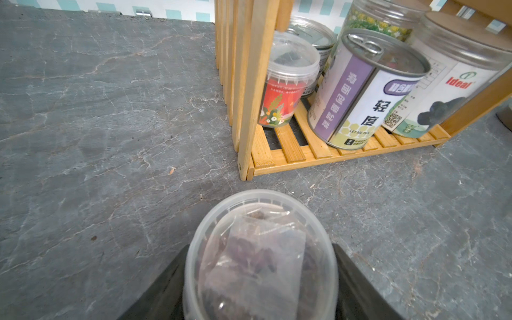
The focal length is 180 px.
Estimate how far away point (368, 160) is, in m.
0.221
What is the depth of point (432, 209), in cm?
19.5
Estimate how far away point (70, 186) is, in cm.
14.8
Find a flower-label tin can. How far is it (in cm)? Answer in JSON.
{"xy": [376, 71], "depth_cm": 13.2}
